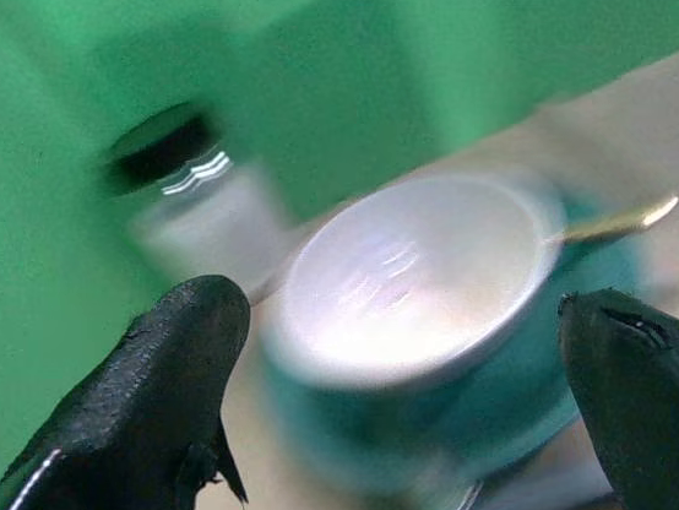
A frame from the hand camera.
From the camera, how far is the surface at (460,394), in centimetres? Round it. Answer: Looks like 24 cm.
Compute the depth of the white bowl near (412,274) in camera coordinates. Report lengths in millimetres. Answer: Its depth is about 312 mm.
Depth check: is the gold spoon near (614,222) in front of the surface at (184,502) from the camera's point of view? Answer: Nope
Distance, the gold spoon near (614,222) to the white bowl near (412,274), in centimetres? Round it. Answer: It's about 12 cm.
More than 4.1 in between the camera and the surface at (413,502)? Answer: Yep
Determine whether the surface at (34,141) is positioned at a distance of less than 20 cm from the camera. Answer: Nope
